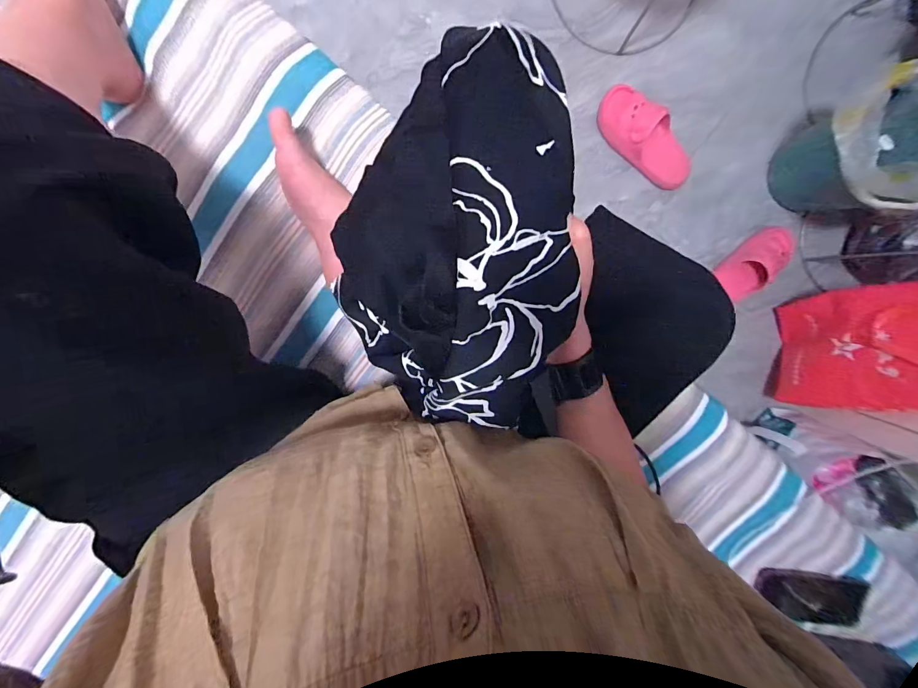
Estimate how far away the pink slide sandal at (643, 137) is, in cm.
91.3
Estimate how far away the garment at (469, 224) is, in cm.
26.1
